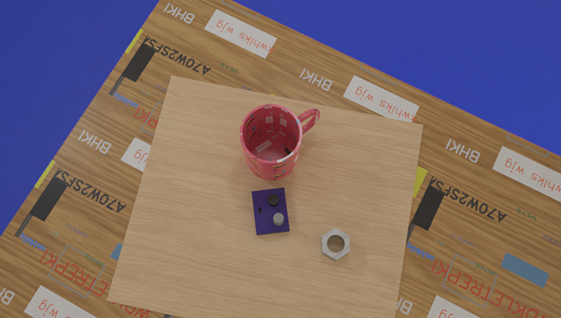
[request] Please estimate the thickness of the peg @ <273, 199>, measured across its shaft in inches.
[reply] 0.6 inches
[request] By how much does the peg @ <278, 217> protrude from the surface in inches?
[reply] 0.8 inches
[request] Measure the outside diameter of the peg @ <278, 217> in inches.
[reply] 0.6 inches
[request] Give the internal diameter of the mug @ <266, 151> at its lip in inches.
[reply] 3.0 inches
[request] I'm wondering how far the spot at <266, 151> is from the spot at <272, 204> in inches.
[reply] 3.5 inches
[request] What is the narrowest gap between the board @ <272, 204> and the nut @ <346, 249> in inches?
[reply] 1.8 inches
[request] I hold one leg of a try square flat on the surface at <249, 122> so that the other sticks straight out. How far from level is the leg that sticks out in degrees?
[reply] 2 degrees
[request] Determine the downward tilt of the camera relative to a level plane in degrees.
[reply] 73 degrees
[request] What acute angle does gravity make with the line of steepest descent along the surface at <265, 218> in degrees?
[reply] 90 degrees
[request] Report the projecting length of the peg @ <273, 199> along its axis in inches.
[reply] 0.4 inches
